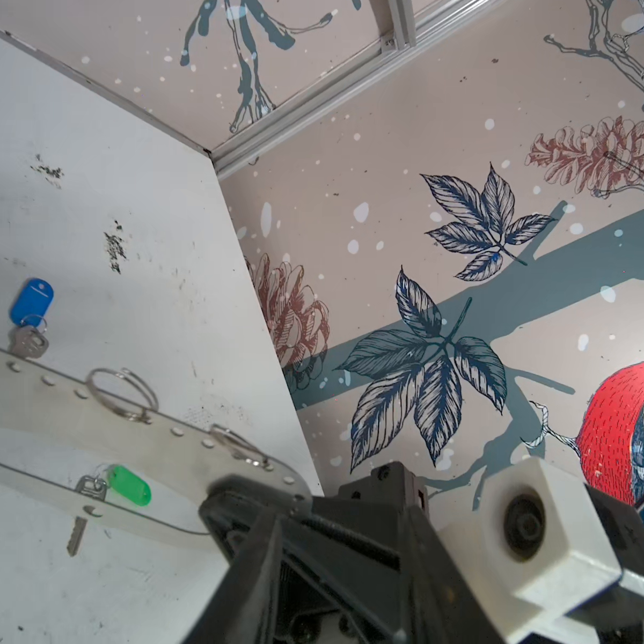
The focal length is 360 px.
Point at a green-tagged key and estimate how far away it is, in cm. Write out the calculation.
Pixel: (129, 488)
Edge pixels: (107, 470), (150, 500)
Size in pixels = √((150 - 107)² + (500 - 470)²) = 52 px
Real size ≈ 5.0 cm
Depth = focal length · real size / size in pixels = 360 · 5.0 / 52 = 34.6 cm
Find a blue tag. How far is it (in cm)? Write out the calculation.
Pixel: (28, 309)
Edge pixels: (21, 326), (42, 280)
Size in pixels = √((42 - 21)² + (326 - 280)²) = 51 px
Real size ≈ 4.3 cm
Depth = focal length · real size / size in pixels = 360 · 4.3 / 51 = 30.4 cm
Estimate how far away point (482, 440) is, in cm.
62.0
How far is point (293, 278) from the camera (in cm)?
72.8
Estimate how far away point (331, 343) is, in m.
0.707
